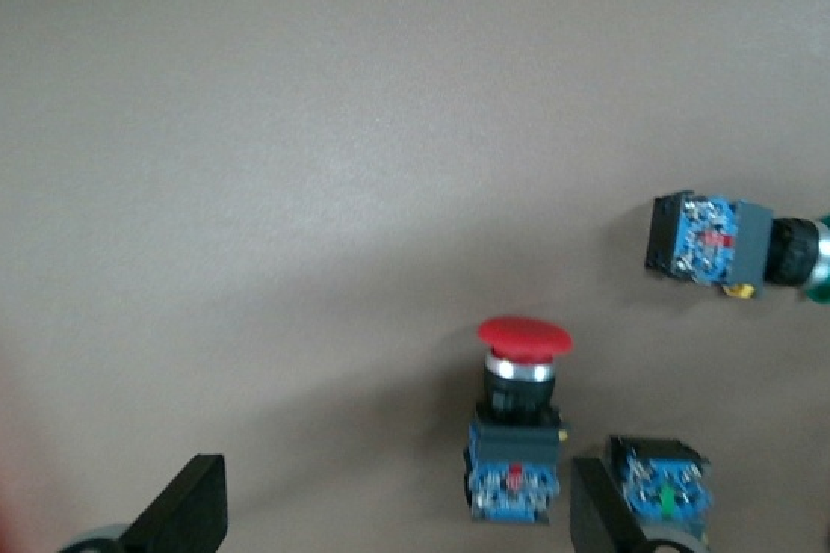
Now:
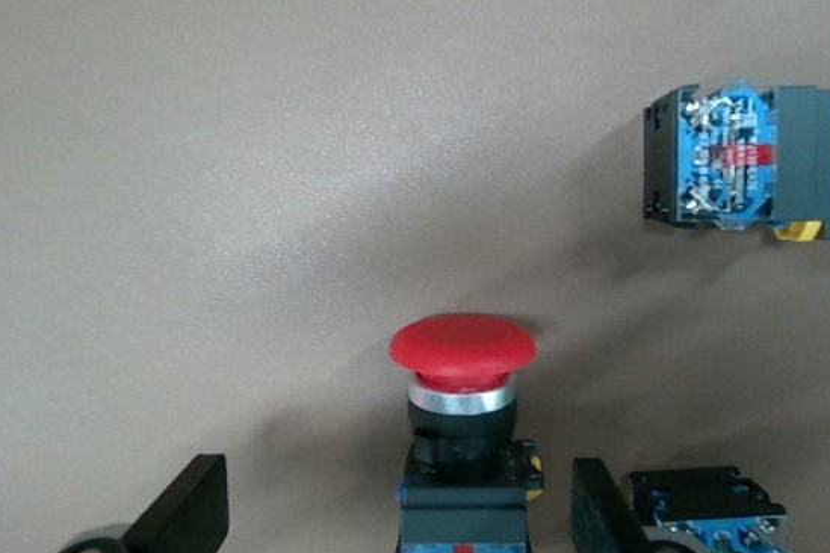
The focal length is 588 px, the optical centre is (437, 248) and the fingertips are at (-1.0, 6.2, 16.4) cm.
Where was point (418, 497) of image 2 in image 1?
[489, 431]
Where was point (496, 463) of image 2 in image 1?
[538, 416]
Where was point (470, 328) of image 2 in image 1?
[528, 326]
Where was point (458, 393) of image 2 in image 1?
[524, 366]
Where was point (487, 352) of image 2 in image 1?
[542, 341]
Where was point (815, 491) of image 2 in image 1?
[727, 459]
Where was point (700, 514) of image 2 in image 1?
[656, 457]
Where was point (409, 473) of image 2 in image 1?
[481, 416]
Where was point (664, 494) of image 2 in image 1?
[634, 447]
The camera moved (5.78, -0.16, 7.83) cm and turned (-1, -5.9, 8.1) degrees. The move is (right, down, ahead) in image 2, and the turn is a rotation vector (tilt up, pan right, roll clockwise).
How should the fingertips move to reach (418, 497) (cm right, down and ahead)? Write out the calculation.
Match in image 1: (489, 431)
Lens distortion: small
With the camera's turn undone = (489, 431) rotated by (1, 5.9, -8.1) degrees = (575, 409)
Shift in x = 575 − 418 = 157 px
Pixels from centre = 575 − 437 = 138 px
Depth = (focal length × move right − pixels from centre × move ahead) ÷ shift = (588 × 5.78 − 138 × 7.83) ÷ 157 = (3398.64 − 1080.54) ÷ 157 = 2318.1 ÷ 157 = 14.8 cm
Right of the camera = (x − centre x) × depth ÷ focal length = (418 − 437) × 14.8 ÷ 588 = -0.5 cm
Down from the camera = (y − centre y) × depth ÷ focal length = (497 − 248) × 14.8 ÷ 588 = 6.3 cm
From the fingertips = (right, down, depth) − fingertips = (-0.5, 6.3, 14.8) − (-1.0, 6.2, 16.4) = (0.5, 0.1, -1.6) cm
Between the fingers? yes
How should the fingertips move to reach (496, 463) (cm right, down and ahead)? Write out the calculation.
Match in image 1: (538, 416)
Lens distortion: small
With the camera's turn undone = (538, 416) rotated by (1, 5.9, -8.1) degrees = (624, 389)
Shift in x = 624 − 496 = 128 px
Pixels from centre = 624 − 437 = 187 px
Depth = (focal length × move right − pixels from centre × move ahead) ÷ shift = (588 × 5.78 − 187 × 7.83) ÷ 128 = (3398.64 − 1464.21) ÷ 128 = 1934.43 ÷ 128 = 15.1 cm
Right of the camera = (x − centre x) × depth ÷ focal length = (496 − 437) × 15.1 ÷ 588 = 1.5 cm
Down from the camera = (y − centre y) × depth ÷ focal length = (463 − 248) × 15.1 ÷ 588 = 5.5 cm
From the fingertips = (right, down, depth) − fingertips = (1.5, 5.5, 15.1) − (-1.0, 6.2, 16.4) = (2.5, -0.7, -1.3) cm
Between the fingers? maybe
